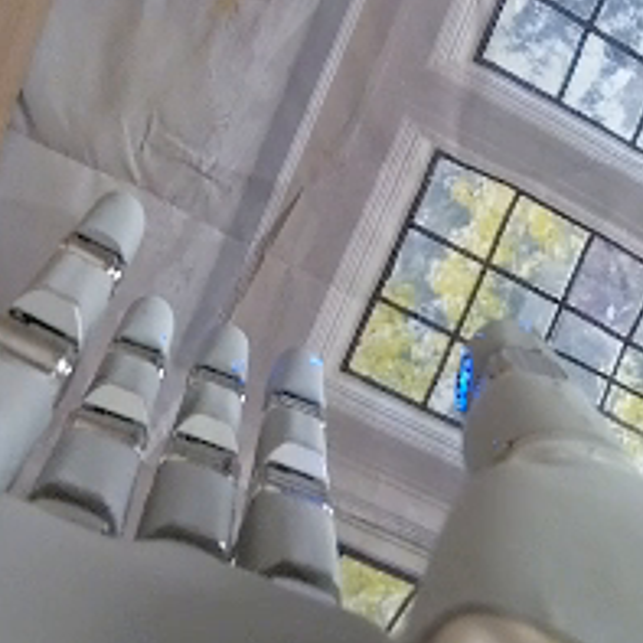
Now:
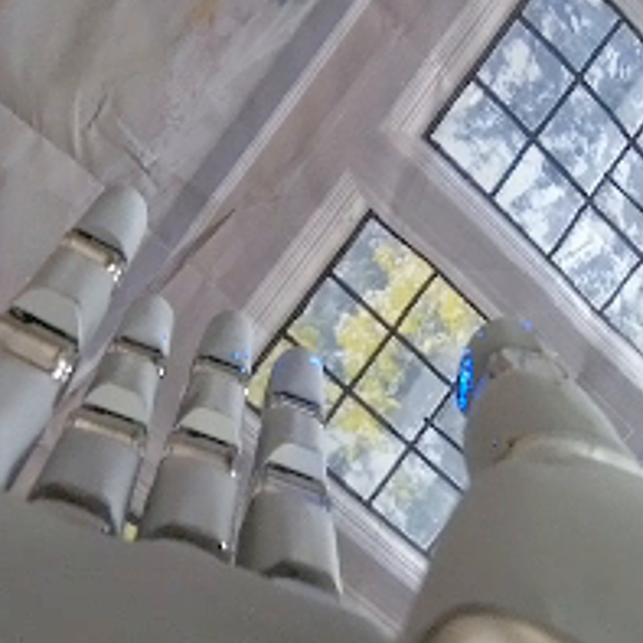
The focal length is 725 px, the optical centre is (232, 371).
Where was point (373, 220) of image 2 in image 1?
[443, 158]
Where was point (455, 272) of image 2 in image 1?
[538, 187]
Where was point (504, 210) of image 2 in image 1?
[575, 109]
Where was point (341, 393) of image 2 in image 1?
[448, 340]
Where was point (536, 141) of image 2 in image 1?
[594, 29]
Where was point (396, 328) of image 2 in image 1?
[490, 260]
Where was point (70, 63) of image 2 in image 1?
[109, 93]
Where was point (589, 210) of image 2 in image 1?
out of view
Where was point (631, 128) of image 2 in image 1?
out of view
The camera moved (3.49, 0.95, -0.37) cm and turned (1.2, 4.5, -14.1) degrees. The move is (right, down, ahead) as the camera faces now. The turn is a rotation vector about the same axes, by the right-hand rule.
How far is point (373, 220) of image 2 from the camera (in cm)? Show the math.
Match in image 1: (443, 158)
Lens distortion: small, but non-square pixels can throw off triangulation
Estimated depth: about 55.8 cm
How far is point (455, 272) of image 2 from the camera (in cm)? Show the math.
Match in image 1: (538, 187)
Lens distortion: small, but non-square pixels can throw off triangulation
Estimated depth: about 57.1 cm
